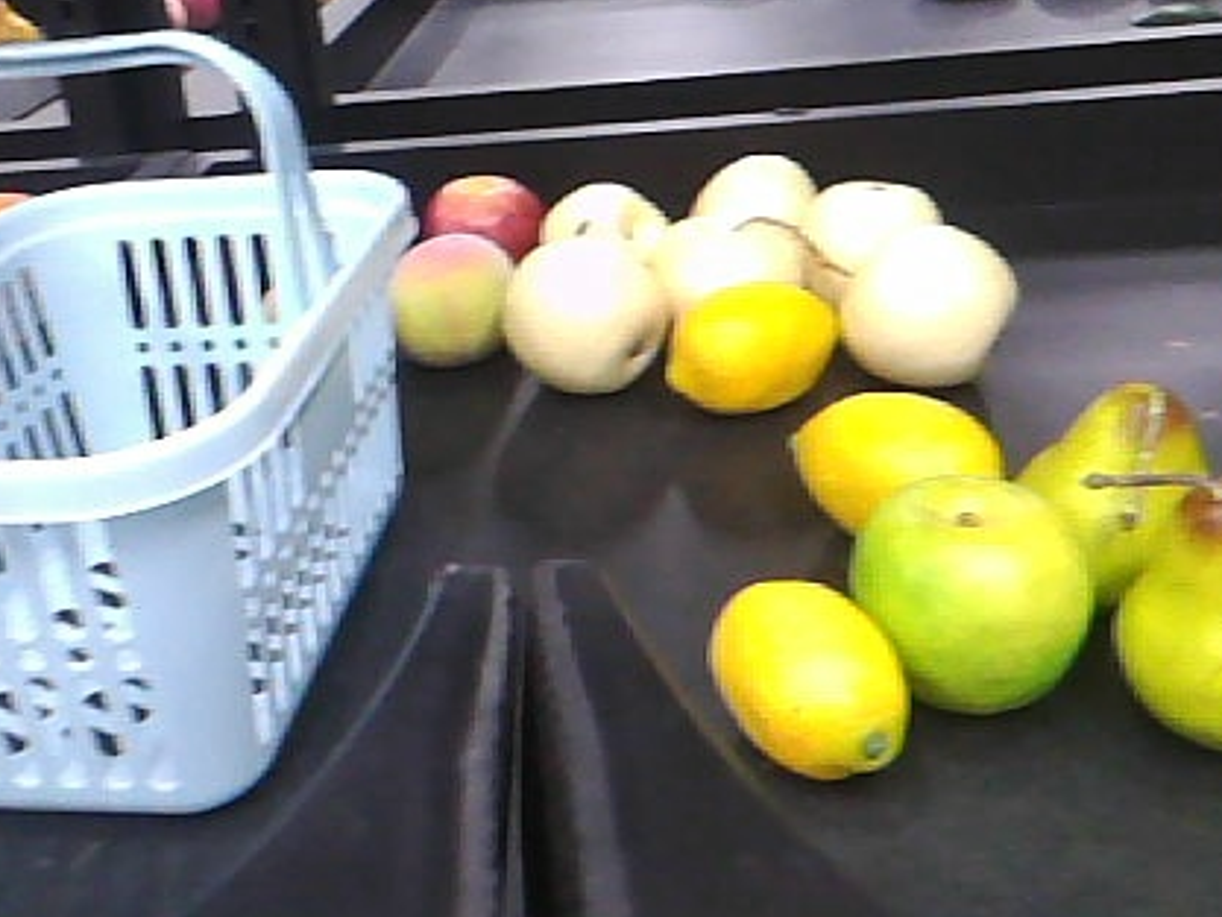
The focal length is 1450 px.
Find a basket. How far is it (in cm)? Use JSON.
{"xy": [63, 490], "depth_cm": 41.9}
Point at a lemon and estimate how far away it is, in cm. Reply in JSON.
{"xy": [754, 344], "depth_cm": 69.5}
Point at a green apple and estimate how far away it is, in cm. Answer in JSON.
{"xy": [968, 569], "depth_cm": 47.9}
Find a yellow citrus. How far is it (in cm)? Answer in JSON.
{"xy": [804, 672], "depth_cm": 46.9}
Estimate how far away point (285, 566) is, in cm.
51.5
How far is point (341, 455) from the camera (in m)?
0.576
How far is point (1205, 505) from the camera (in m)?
0.457
